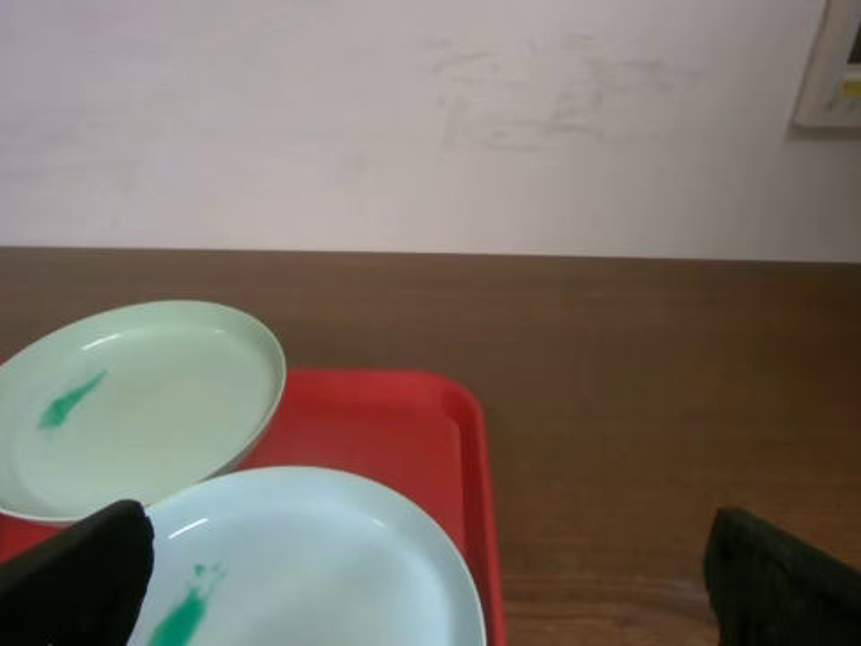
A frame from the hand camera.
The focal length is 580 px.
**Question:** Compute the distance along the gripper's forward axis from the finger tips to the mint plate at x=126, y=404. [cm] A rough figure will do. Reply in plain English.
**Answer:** Still 25 centimeters.

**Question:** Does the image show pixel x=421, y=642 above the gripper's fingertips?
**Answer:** No.

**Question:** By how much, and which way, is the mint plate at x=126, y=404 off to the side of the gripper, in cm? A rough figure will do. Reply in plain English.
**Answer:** About 20 centimeters to the left.

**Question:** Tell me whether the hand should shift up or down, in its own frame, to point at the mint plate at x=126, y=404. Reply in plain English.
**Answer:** Go down.

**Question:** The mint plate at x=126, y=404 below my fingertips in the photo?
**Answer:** No.

